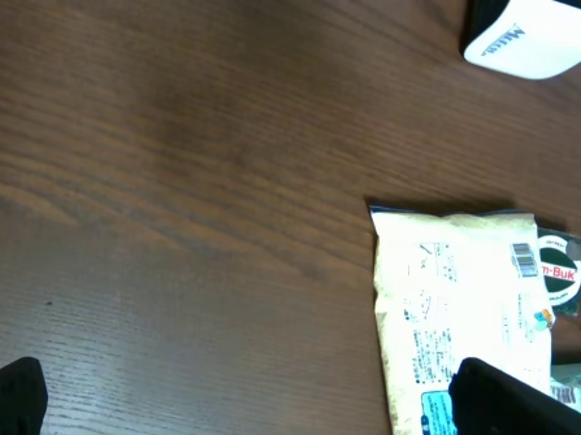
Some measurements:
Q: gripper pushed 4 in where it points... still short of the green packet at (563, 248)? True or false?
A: True.
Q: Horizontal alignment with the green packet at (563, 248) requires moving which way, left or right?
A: Right.
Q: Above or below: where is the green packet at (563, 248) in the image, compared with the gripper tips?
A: Above.
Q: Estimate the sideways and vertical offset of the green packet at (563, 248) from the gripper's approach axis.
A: Right by 10.0 in, down by 3.3 in.
